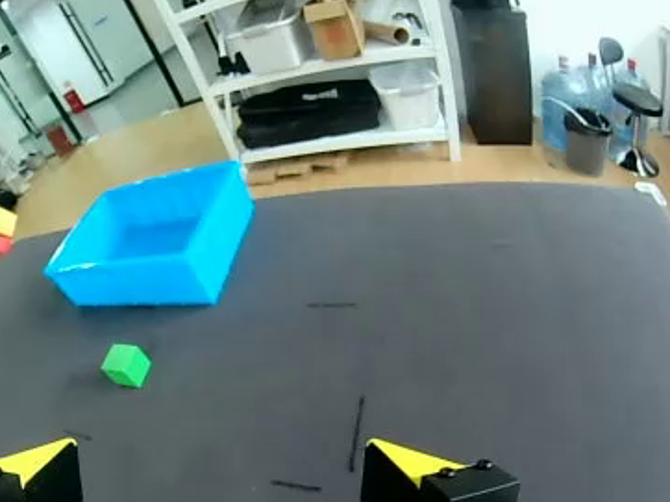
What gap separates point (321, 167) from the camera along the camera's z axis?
1949 millimetres

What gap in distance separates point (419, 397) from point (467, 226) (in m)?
0.197

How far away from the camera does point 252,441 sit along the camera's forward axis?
26.6cm

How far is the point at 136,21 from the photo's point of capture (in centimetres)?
277.0

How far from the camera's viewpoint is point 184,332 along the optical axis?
1.191 ft

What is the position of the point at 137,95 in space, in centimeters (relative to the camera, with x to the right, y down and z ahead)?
(-184.3, -164.3, 336.3)

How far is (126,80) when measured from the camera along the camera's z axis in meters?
3.267

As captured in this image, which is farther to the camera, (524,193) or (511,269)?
(524,193)

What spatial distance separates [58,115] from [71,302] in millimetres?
4319

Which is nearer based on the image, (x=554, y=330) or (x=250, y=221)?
(x=554, y=330)

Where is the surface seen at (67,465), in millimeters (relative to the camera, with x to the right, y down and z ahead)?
(-71, 59, 77)

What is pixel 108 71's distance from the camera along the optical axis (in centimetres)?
317.9

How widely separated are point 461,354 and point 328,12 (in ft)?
4.881

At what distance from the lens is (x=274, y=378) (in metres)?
0.306

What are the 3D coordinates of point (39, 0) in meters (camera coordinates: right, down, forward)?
(-2.700, -2.812, 2.579)

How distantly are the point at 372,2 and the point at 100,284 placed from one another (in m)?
1.877

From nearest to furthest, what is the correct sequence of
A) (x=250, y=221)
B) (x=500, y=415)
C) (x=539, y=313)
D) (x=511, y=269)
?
1. (x=500, y=415)
2. (x=539, y=313)
3. (x=511, y=269)
4. (x=250, y=221)

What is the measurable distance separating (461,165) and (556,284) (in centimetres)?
153.2

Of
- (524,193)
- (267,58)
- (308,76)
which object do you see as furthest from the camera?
(308,76)

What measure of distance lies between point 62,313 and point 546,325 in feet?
1.835

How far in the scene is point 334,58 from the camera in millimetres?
1513

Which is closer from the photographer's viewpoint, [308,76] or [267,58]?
[267,58]

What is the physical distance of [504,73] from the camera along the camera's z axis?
1.582m
